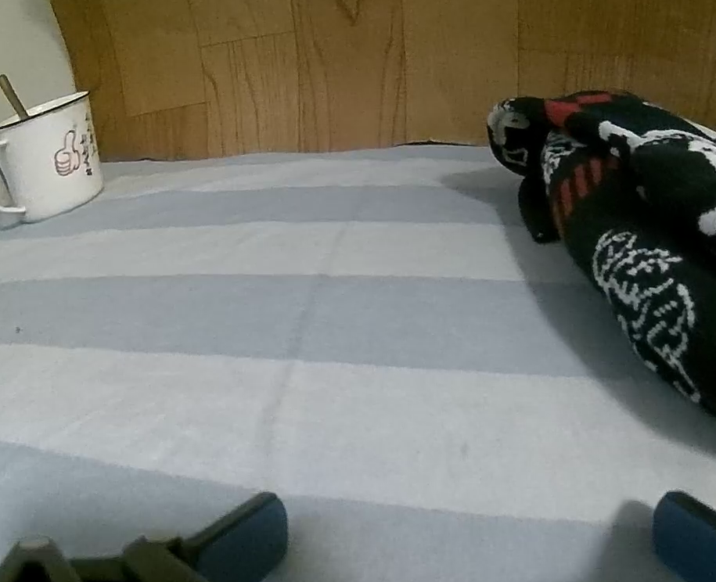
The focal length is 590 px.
Query: From this vantage point, how far off is the spot at (x=660, y=165)? Use inches.
Result: Roughly 6.7 in.
Query: The spot at (x=46, y=467) or the spot at (x=436, y=39): which one is nearer the camera?
Result: The spot at (x=46, y=467).
Query: The spot at (x=118, y=537) and the bed at (x=229, y=314): which one is nearer to the camera? If something is missing from the image, reply "missing".
Result: The spot at (x=118, y=537).
